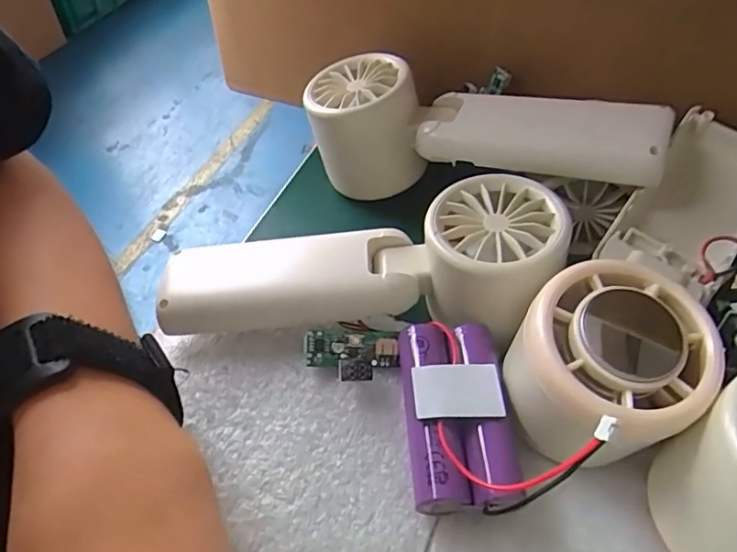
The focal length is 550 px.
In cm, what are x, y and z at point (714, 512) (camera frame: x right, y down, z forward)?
(9.5, 6.5, 15.3)

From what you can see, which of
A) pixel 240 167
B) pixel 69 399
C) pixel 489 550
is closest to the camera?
pixel 69 399

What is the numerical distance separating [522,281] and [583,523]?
83mm

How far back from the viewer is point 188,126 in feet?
5.205

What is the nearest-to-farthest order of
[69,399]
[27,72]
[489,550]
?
[69,399]
[489,550]
[27,72]

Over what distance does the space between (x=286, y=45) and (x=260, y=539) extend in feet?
0.833

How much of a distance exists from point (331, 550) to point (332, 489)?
0.019 m

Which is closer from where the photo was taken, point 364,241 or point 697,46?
point 364,241

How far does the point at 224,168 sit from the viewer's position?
4.728ft

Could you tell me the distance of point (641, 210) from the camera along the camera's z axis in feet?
0.753

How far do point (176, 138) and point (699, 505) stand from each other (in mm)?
1588

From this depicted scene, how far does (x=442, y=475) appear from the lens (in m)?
0.176

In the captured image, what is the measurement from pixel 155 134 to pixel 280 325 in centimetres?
147.7

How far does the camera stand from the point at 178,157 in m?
1.454

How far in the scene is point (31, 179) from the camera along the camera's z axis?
0.248m

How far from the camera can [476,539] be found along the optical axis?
18.0 cm

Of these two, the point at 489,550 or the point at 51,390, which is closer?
the point at 51,390

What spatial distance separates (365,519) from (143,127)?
158.7 cm

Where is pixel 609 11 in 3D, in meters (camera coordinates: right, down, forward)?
(0.118, -0.129, 0.270)

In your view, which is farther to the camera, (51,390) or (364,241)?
(364,241)

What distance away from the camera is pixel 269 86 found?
343 mm

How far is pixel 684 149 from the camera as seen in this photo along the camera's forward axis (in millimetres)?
247

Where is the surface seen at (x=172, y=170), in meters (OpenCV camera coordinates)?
(-0.511, -0.277, 1.439)
